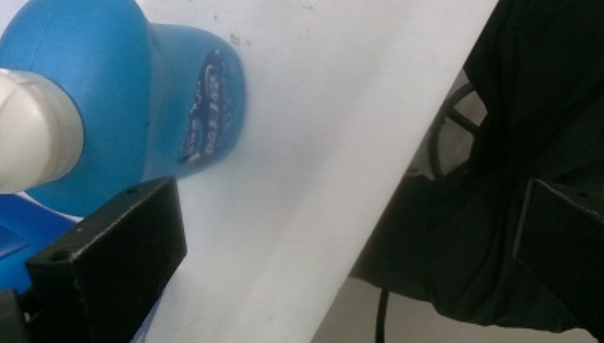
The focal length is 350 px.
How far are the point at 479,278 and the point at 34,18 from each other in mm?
450

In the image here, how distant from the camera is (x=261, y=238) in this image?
0.976ft

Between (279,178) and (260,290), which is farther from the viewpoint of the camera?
(260,290)

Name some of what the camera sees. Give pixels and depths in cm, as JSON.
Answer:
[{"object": "white sheet", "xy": [319, 130], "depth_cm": 27.5}, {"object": "white cap", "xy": [18, 133], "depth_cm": 9.0}, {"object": "blue plastic bottle", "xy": [141, 106], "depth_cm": 12.2}]

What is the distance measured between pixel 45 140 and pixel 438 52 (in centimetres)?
24.8

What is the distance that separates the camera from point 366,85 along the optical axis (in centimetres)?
26.5

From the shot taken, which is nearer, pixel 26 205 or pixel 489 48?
pixel 26 205

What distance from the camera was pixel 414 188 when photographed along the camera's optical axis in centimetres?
44.5

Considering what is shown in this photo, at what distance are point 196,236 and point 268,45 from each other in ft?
0.55

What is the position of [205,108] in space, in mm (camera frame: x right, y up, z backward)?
(-51, 34, -188)

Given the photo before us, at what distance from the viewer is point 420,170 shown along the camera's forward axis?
78.9cm

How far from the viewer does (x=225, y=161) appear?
285 millimetres

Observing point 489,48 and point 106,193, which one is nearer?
point 106,193

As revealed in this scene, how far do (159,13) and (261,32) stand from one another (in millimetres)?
78

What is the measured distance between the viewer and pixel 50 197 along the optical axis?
11.3cm

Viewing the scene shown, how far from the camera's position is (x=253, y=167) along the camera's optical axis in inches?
11.22

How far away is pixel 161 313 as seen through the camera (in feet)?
1.05

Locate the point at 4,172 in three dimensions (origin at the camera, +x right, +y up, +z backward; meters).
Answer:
(-0.075, 0.000, -0.090)
